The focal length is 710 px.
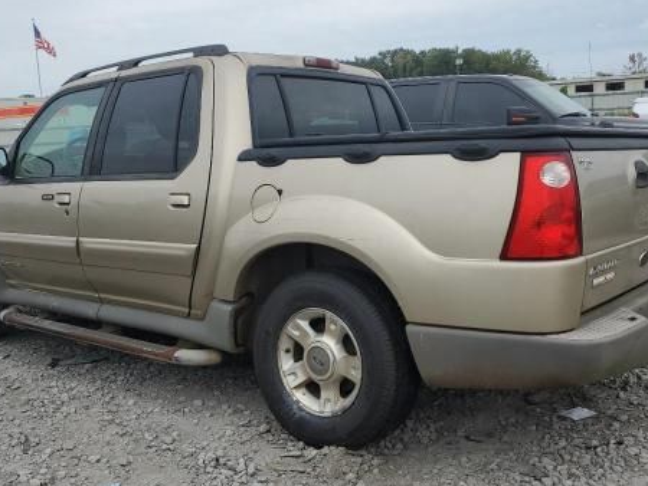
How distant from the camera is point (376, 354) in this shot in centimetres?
291

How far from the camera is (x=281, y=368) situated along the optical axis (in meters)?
3.25

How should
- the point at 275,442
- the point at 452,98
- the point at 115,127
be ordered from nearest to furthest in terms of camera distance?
1. the point at 275,442
2. the point at 115,127
3. the point at 452,98

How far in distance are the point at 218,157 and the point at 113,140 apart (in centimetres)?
90

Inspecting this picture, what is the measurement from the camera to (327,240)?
2.99m

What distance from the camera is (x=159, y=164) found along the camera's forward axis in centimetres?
368

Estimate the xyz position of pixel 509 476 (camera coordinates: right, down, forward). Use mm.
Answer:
(766, 970, 2978)

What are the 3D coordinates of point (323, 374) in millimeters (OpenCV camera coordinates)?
(-4, 573, 3105)

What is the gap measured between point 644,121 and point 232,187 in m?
6.27

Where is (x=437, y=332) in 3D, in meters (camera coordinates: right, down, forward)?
(0.44, 0.35, 2.77)

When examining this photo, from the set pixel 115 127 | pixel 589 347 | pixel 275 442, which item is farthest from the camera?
pixel 115 127

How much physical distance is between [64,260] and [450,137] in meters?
2.51

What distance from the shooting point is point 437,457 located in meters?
3.16

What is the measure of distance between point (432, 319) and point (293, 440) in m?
1.01

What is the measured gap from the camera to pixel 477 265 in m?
2.66

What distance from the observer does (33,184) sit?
14.3ft

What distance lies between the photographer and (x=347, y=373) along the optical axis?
3071 mm

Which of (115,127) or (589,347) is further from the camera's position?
(115,127)

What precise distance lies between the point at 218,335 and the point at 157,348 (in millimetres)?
422

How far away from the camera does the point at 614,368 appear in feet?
9.06

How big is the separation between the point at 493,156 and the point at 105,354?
316 cm

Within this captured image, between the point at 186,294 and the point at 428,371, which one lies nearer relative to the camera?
the point at 428,371

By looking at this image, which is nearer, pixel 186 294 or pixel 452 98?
pixel 186 294
